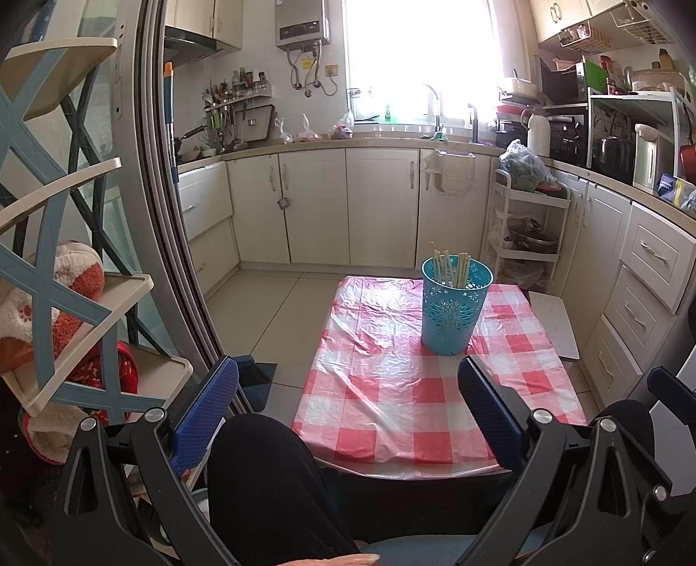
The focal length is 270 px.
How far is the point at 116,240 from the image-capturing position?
1.193ft

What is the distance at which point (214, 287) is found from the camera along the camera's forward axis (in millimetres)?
1496

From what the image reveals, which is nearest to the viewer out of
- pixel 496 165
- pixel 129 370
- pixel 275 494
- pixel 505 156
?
pixel 275 494

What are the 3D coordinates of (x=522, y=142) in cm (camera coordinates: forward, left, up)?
(124.4, -106.2, 84.6)

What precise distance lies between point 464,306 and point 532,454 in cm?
39.9

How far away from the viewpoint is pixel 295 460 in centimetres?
24.8

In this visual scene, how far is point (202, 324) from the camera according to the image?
48.3 centimetres

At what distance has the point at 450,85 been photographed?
4.647ft

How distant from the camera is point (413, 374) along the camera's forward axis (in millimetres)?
459

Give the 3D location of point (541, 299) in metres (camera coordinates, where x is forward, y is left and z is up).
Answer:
(0.880, -0.762, -0.068)

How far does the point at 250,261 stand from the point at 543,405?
5.597 ft

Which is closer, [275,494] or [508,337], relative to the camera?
[275,494]

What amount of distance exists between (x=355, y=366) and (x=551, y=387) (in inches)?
14.97

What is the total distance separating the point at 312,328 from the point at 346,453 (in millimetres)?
938

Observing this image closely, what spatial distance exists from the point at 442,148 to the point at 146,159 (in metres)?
1.23

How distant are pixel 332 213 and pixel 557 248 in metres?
1.20

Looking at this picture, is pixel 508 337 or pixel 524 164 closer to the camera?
pixel 508 337

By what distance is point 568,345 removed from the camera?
66.1 cm

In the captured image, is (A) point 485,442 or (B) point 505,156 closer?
(A) point 485,442

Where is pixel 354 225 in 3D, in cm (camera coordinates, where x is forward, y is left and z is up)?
(146.4, -3.4, 31.1)

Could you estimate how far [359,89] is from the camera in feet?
5.07

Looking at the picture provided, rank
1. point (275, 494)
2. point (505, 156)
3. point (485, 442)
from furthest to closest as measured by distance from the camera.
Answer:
point (505, 156) → point (485, 442) → point (275, 494)

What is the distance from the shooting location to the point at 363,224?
1.45m
